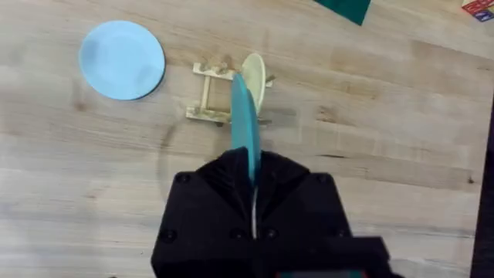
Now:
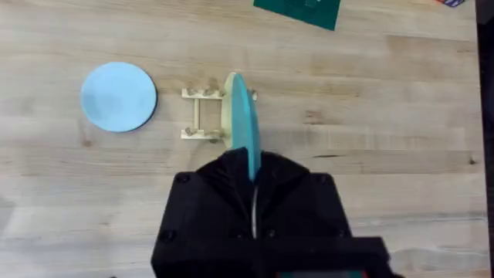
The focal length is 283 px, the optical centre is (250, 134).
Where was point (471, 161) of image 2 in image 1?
[469, 180]
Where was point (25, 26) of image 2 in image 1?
out of view
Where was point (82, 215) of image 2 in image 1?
[67, 184]
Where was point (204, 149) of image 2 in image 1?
[209, 131]
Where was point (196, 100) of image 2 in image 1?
[207, 77]
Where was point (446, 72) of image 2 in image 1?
[463, 88]
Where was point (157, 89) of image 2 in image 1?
[167, 58]
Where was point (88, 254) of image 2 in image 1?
[69, 227]
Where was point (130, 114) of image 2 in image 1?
[133, 82]
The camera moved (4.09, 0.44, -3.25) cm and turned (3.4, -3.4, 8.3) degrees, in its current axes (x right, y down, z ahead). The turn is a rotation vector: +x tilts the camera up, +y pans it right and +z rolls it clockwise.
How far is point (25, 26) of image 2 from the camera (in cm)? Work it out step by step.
In image 1: out of view, so can't triangulate
Depth by eye ≈ 44.8 cm
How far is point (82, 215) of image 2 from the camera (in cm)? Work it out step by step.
In image 1: (67, 184)
Lens distortion: small
Corrected for the turn = (67, 184) rotated by (-3.4, 3.4, -8.3) degrees = (97, 224)
Parallax in x = 97 − 82 = 15 px
Pixels from centre = 97 − 250 = -153 px
Depth = (focal length × move right − pixels from centre × move ahead) ÷ parallax = (283 × 4.09 − (-153) × (-3.25)) ÷ 15 = (1157.47 − 497.25) ÷ 15 = 660.22 ÷ 15 = 44.0 cm
